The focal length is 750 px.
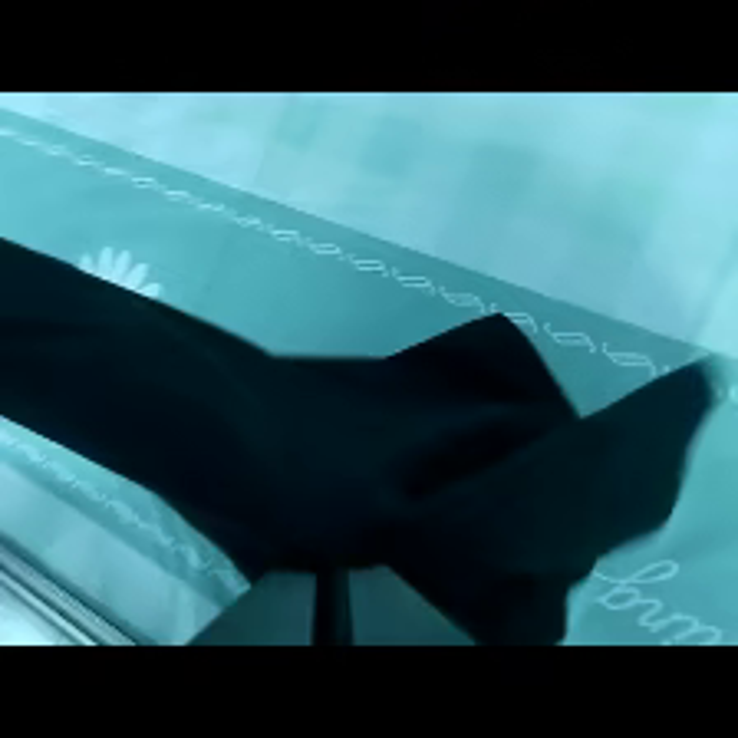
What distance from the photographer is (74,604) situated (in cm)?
57.8

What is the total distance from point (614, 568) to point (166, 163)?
434 mm

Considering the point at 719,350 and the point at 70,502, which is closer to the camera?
the point at 719,350

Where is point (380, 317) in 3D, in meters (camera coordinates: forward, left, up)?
(0.490, -0.039, 0.060)

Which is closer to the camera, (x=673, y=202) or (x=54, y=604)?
(x=673, y=202)

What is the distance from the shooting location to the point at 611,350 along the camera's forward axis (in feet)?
1.404

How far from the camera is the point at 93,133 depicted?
627 mm

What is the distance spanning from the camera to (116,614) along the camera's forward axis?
56.4cm

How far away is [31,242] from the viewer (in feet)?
2.110

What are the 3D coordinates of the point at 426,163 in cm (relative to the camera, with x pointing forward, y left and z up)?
(49.2, -6.9, 16.1)

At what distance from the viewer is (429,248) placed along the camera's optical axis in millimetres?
482

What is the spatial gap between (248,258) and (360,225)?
8.7 cm

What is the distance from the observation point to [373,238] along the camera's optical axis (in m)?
0.500

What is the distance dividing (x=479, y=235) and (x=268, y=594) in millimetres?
367

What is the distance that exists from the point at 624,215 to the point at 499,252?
73mm

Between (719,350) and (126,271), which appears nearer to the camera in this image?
(719,350)

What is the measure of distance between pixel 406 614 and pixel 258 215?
0.440 m

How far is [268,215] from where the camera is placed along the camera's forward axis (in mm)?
537

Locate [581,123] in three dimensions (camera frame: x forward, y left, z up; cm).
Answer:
(45.5, -15.7, 17.2)

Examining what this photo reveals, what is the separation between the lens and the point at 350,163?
1.690ft

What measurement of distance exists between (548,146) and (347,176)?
0.132 metres
